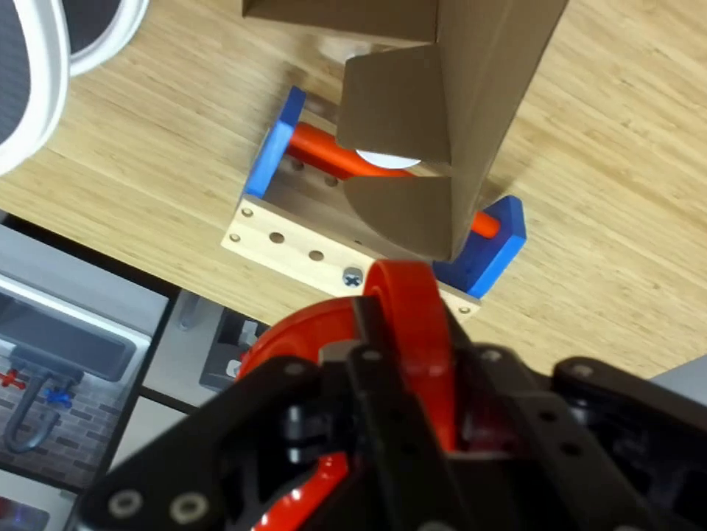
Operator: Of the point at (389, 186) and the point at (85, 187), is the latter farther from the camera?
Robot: Yes.
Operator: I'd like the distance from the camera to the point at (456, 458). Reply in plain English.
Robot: The point at (456, 458) sits about 9.7 centimetres away.
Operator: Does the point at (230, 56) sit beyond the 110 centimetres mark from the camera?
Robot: No.
